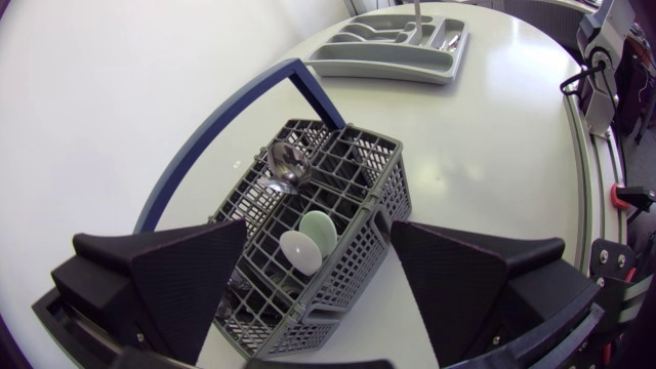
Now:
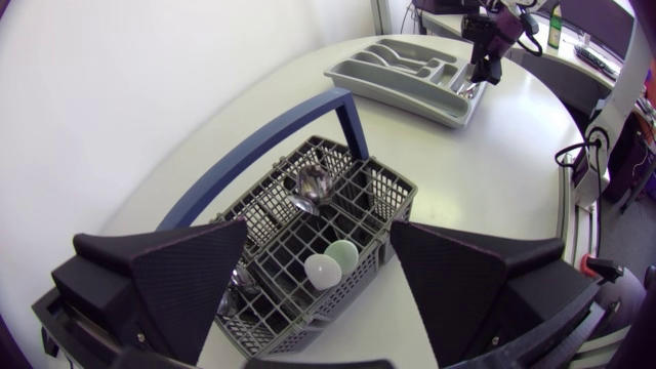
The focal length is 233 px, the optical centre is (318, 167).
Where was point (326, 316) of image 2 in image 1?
[334, 305]
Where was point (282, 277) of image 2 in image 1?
[272, 268]
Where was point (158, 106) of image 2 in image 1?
[151, 133]
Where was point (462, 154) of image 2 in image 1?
[457, 107]
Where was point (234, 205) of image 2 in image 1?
[222, 205]
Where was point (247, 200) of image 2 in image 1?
[234, 198]
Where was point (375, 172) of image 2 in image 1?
[355, 139]
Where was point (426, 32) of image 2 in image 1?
[402, 3]
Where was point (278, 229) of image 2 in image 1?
[263, 218]
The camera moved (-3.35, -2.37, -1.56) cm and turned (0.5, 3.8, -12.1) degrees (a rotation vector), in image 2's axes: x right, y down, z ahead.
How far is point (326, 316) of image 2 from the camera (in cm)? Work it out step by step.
In image 1: (334, 305)
Lens distortion: too large to triangulate
Depth: about 20.3 cm
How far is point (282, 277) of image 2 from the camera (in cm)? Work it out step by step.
In image 1: (272, 268)
Lens distortion: too large to triangulate
Depth: about 18.6 cm
